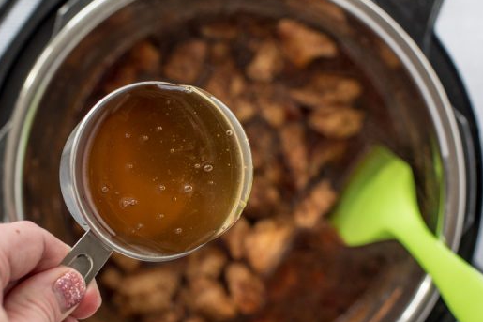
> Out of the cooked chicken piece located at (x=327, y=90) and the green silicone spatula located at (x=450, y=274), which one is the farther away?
It would be the cooked chicken piece.
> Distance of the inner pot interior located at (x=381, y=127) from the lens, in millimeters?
539 millimeters, roughly.
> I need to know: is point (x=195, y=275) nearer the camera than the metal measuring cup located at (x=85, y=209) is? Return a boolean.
false
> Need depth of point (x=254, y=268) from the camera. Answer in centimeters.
Its depth is about 53.9 centimeters.
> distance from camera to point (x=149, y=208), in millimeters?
The depth is 430 millimeters.
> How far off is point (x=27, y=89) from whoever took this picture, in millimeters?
Estimated at 480 millimeters.
